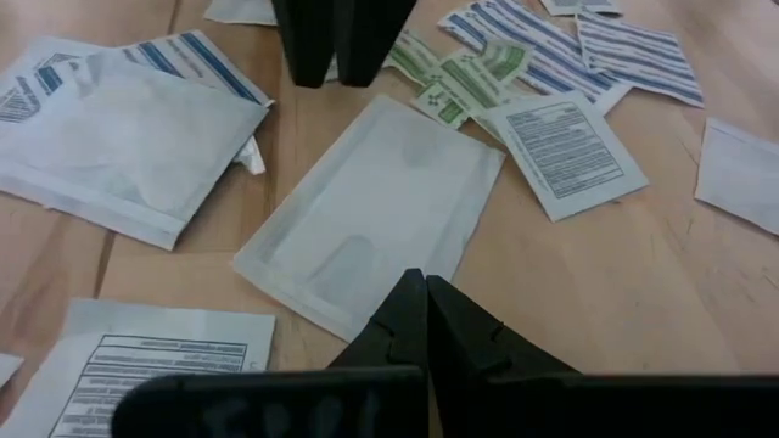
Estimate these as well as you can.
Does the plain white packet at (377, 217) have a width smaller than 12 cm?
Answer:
yes
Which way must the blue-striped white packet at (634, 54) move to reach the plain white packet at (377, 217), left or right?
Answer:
left
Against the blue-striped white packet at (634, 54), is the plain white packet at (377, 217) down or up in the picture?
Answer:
down
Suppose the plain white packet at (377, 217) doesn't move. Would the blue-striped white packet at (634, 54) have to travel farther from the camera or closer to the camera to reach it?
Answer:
closer
